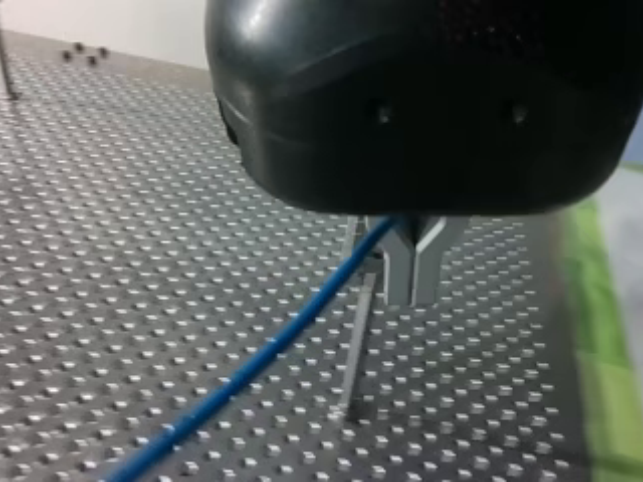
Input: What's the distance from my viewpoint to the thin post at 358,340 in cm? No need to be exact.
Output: around 33 centimeters
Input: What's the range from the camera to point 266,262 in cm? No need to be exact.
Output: around 48 centimeters
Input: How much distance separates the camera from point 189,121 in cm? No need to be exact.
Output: around 65 centimeters
